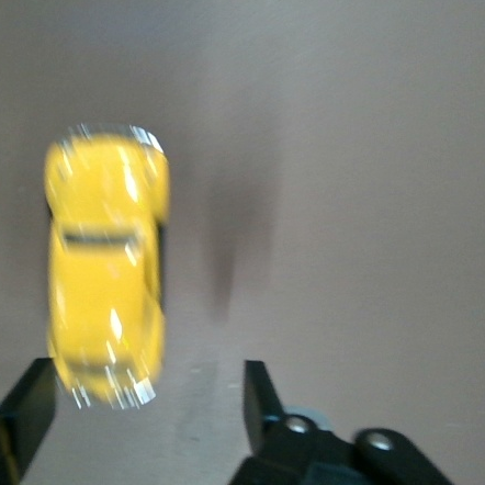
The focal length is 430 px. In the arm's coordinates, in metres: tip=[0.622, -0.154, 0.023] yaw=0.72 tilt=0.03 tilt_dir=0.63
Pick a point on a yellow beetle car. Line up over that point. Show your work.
Yellow beetle car: at (105, 289)
Going straight down, the gripper lands at: (153, 349)
Error right in the image ≈ -0.014 m
Error up in the image ≈ 0.042 m
Image right, in the arm's axes = (cos(yaw), sin(yaw)) = (cos(0.72), sin(0.72)) = (0.752, 0.659)
Image up, in the arm's axes = (-sin(yaw), cos(yaw)) = (-0.659, 0.752)
Move = error right × image right + error up × image up = -0.014 × (0.752, 0.659) + 0.042 × (-0.659, 0.752) = (-0.038, 0.022) m
Goal = tip + move = (0.622, -0.154) + (-0.038, 0.022) = (0.584, -0.132) m
Length of the move = √((-0.038)² + 0.022²) = 0.044 m
Lined up already (within 0.02 m)? 0.044 ≥ 0.02, so no
